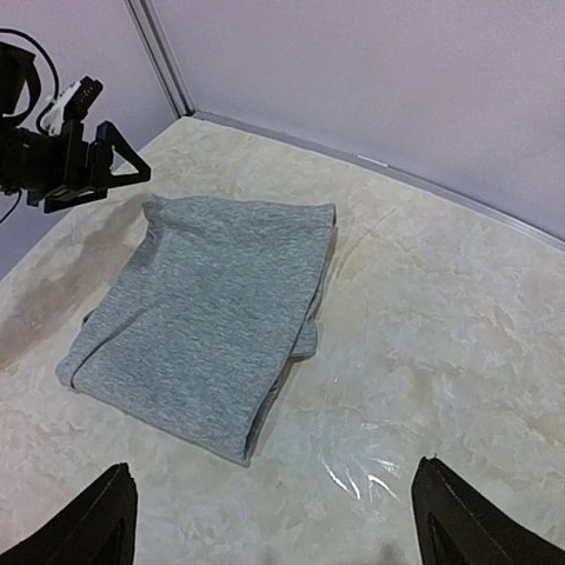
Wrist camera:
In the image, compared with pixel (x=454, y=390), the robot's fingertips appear lower.
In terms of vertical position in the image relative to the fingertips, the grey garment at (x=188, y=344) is further up.
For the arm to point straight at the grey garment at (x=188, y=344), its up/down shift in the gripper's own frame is 123 mm down.
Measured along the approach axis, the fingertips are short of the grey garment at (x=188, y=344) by 251 mm.
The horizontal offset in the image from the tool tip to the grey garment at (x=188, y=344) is 77 mm left.
